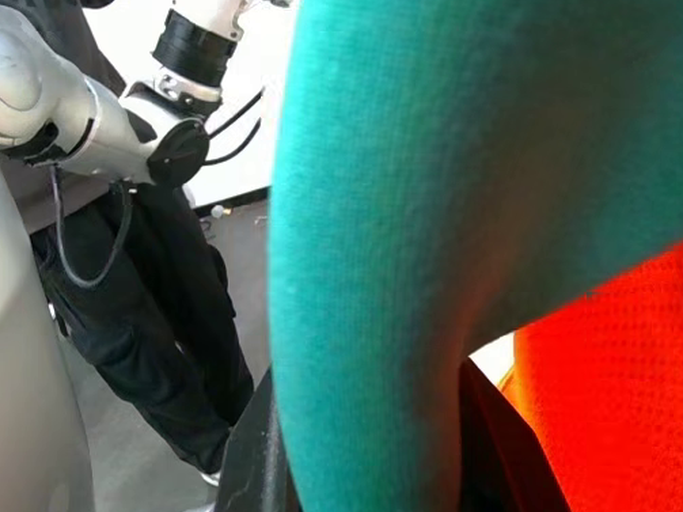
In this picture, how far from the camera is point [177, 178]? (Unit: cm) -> ~42.3 centimetres
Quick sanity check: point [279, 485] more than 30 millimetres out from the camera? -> yes
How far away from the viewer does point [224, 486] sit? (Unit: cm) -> ~6.3 centimetres
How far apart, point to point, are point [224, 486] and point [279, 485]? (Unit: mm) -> ~7 millimetres
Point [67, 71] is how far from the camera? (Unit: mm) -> ~313 millimetres
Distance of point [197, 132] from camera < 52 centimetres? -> yes
